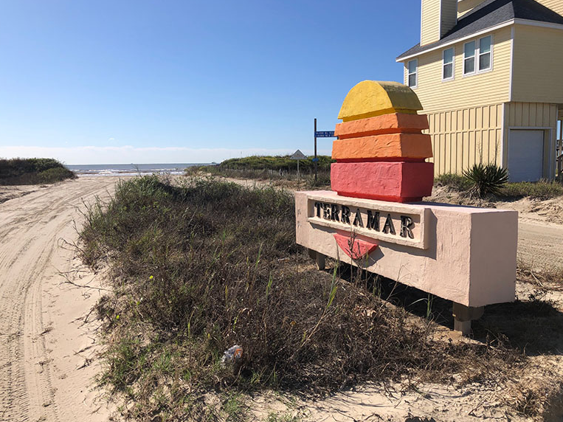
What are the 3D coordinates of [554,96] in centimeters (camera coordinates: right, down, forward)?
(1033, -434, 1607)

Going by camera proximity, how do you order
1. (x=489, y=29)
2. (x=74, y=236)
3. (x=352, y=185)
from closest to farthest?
(x=352, y=185), (x=74, y=236), (x=489, y=29)

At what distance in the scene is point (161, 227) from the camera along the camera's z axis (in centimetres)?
771

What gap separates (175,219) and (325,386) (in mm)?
5556

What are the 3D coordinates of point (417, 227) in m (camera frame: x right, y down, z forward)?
(1.43, 0.18, 4.47)

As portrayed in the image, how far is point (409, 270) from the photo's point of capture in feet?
15.2

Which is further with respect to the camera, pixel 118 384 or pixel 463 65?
pixel 463 65

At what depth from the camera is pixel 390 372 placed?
11.5 ft

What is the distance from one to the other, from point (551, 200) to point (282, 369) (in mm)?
11680

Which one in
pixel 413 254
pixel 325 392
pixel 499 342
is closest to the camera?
pixel 325 392

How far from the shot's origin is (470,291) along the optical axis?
395 cm

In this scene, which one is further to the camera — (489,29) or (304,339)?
(489,29)

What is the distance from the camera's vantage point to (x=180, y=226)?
768 cm

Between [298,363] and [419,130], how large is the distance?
3.19 m

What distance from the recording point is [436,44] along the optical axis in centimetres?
1815

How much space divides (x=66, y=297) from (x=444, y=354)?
4.80 meters

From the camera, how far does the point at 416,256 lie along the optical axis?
14.9ft

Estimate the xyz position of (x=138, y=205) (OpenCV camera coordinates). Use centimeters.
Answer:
(-319, -12, 951)

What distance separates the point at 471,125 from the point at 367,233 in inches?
544

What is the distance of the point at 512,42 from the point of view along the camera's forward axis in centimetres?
1513

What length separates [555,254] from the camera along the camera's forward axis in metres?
7.65

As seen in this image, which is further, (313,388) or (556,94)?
(556,94)

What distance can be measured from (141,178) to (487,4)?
16.5 m
